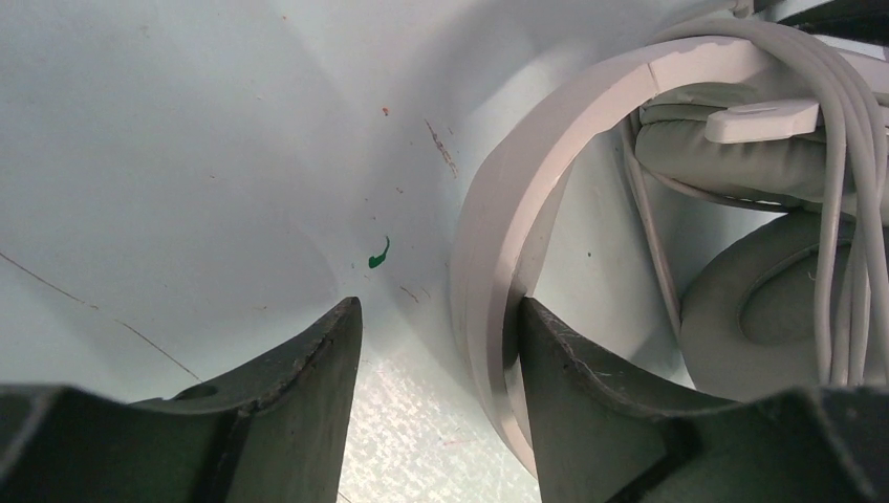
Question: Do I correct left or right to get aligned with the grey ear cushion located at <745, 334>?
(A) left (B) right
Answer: B

